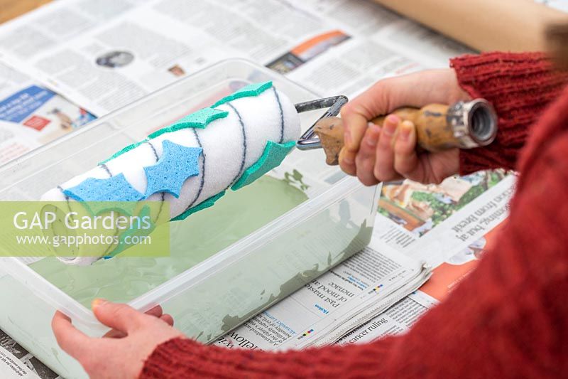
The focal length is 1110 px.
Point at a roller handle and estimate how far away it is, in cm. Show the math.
Position in the image: (427, 127)
Edges: (318, 136), (495, 121)
Size in pixels = sqrt((495 - 318)**2 + (136 - 121)**2) = 178 px
Actual size ~ 12.7 cm
Distance from the camera = focal length * actual size / size in pixels = 1110 * 12.7 / 178 = 79.2 cm
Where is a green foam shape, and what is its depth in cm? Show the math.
Position in the image: (192, 121)
Edges: (148, 136), (227, 111)
Size in pixels = sqrt((227 - 148)**2 + (136 - 111)**2) = 83 px
Actual size ~ 7.1 cm
Distance from the camera = focal length * actual size / size in pixels = 1110 * 7.1 / 83 = 95.0 cm
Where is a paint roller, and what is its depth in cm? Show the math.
Position in the image: (243, 149)
Edges: (41, 199), (485, 103)
Size in pixels = sqrt((485 - 41)**2 + (199 - 103)**2) = 454 px
Actual size ~ 38.1 cm
Distance from the camera = focal length * actual size / size in pixels = 1110 * 38.1 / 454 = 93.2 cm
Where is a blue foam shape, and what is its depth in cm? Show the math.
Position in the image: (104, 190)
Edges: (63, 190), (141, 193)
Size in pixels = sqrt((141 - 63)**2 + (193 - 190)**2) = 78 px
Actual size ~ 6.3 cm
Distance from the camera = focal length * actual size / size in pixels = 1110 * 6.3 / 78 = 89.7 cm
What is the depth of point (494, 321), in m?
0.628
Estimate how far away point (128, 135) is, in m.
1.072
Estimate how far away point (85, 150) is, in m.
1.048
